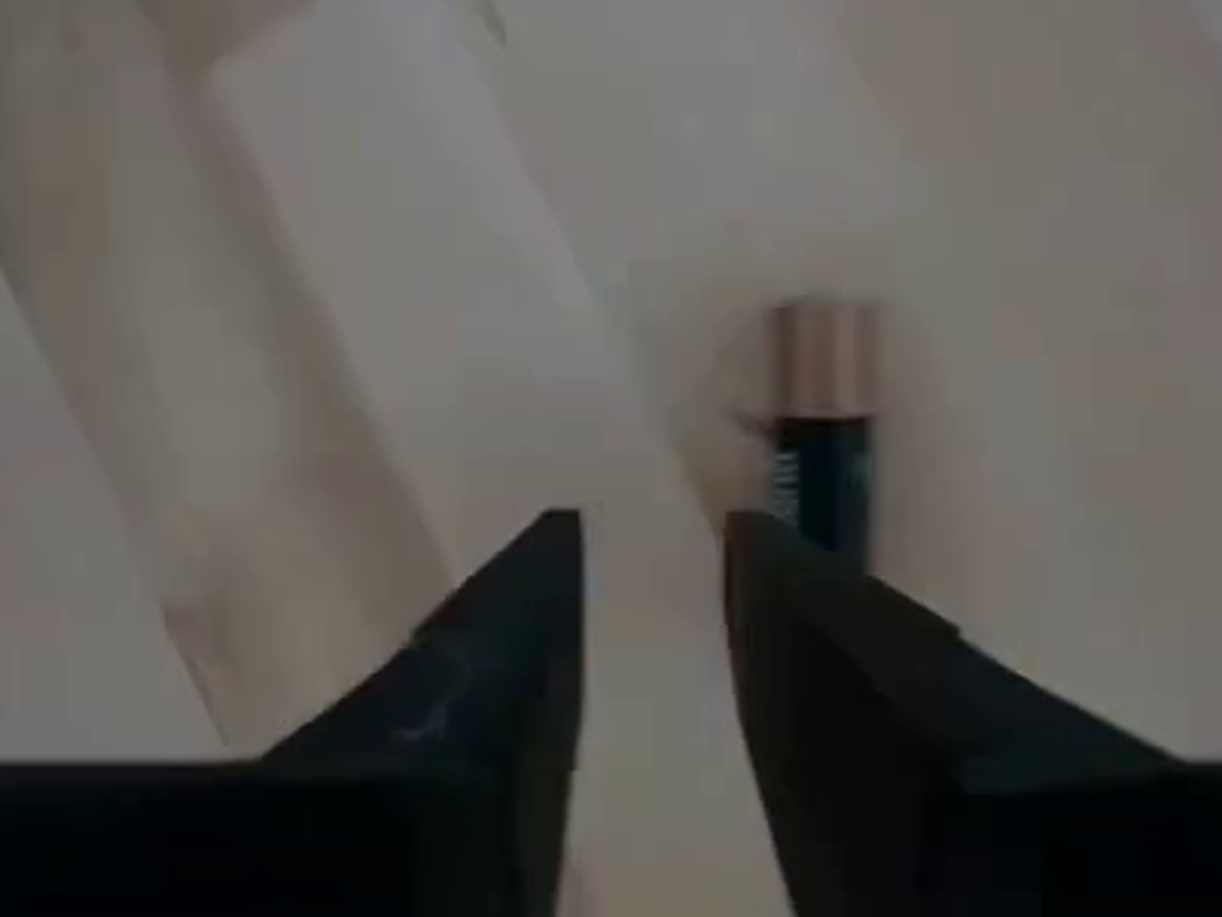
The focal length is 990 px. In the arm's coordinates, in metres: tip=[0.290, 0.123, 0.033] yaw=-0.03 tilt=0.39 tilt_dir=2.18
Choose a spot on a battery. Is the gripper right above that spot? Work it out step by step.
Battery: at (824, 440)
Spot straight below the gripper: (697, 486)
Error right in the image ≈ 0.018 m
Error up in the image ≈ 0.009 m
Image right, in the arm's axes = (cos(yaw), sin(yaw)) = (cos(-0.03), sin(-0.03)) = (1.000, -0.030)
Image up, in the arm's axes = (-sin(yaw), cos(yaw)) = (0.030, 1.000)
Move = error right × image right + error up × image up = 0.018 × (1.000, -0.030) + 0.009 × (0.030, 1.000) = (0.018, 0.008) m
New position = tip + move = (0.290, 0.123) + (0.018, 0.008) = (0.308, 0.131) m
Length of the move = √(0.018² + 0.008²) = 0.01970 m
Lined up (within 0.02 m)? 0.01970 < 0.02, so yes
